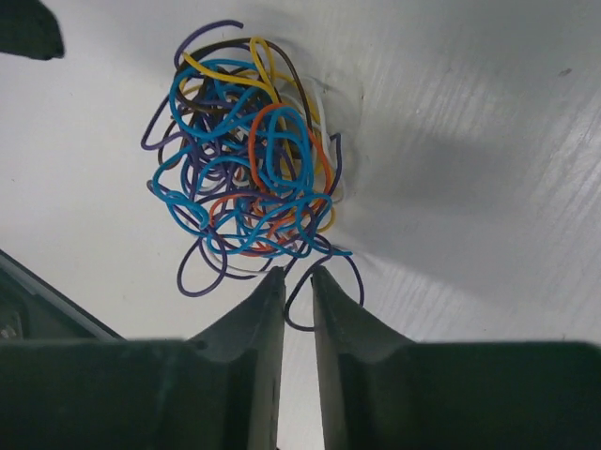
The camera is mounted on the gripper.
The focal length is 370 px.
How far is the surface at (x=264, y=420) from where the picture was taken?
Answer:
around 66 mm
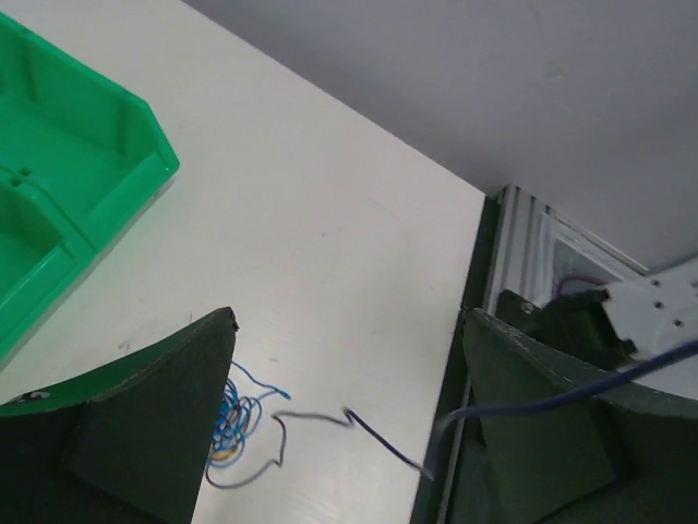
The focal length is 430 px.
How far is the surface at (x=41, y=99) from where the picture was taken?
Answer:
around 402 mm
